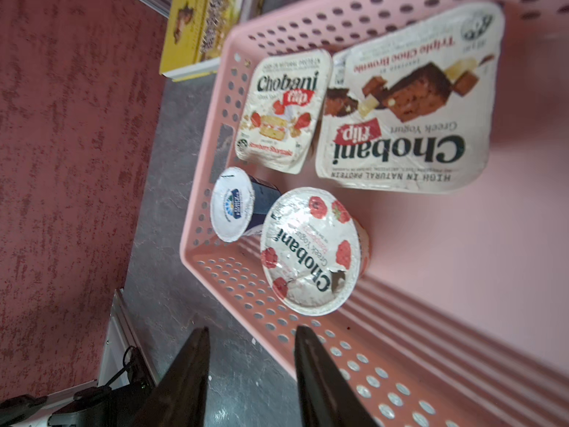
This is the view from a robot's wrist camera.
The pink basket located at x=428, y=374 sits toward which compass direction, west or east, if this photo was taken with the camera level and looking north? east
In OpenGL-style texture coordinates with v = 0 at the bottom of the image, which has the greater v, the round raspberry Chobani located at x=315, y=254 or the rectangular strawberry Chobani yogurt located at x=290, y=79? the rectangular strawberry Chobani yogurt
Looking from the bottom of the picture upward, is the rectangular strawberry Chobani yogurt seen later than the round raspberry Chobani? yes
